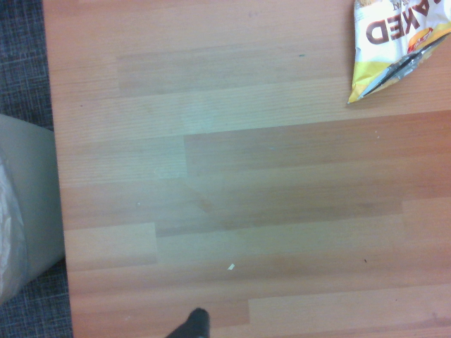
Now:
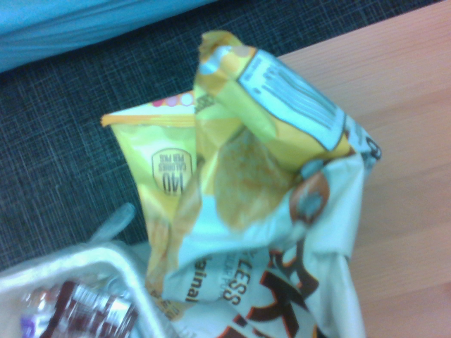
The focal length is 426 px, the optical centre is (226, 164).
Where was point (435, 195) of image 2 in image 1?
[175, 67]
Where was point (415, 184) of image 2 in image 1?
[162, 57]
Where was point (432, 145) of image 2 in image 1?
[181, 29]
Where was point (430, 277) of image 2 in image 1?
[157, 128]
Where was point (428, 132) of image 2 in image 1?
[180, 18]
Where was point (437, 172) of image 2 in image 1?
[180, 50]
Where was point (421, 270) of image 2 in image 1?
[152, 122]
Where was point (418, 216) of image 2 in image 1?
[159, 81]
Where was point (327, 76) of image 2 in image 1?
out of view
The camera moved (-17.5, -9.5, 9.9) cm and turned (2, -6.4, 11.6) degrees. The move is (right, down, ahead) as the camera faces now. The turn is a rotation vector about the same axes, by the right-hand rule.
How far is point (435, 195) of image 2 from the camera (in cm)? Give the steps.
In image 1: (175, 67)
Lens distortion: small
With the camera's turn undone = (175, 67) rotated by (-2, 6.4, -11.6) degrees = (206, 91)
Parallax in x = 206 - 435 = -229 px
Pixels from centre = 206 - 226 = -20 px
Depth = (focal length * move right - pixels from centre * move ahead) / parallax = (426 * (-17.5) - (-20) * 9.9) / (-229) = (-7455 - (-198)) / (-229) = -7257 / (-229) = 31.7 cm
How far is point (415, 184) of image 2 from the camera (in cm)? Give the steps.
In image 1: (162, 57)
Lens distortion: small
With the camera's turn undone = (162, 57) rotated by (-2, 6.4, -11.6) degrees = (192, 84)
Parallax in x = 192 - 415 = -223 px
Pixels from centre = 192 - 226 = -34 px
Depth = (focal length * move right - pixels from centre * move ahead) / parallax = (426 * (-17.5) - (-34) * 9.9) / (-223) = (-7455 - (-336.6)) / (-223) = -7118.4 / (-223) = 31.9 cm
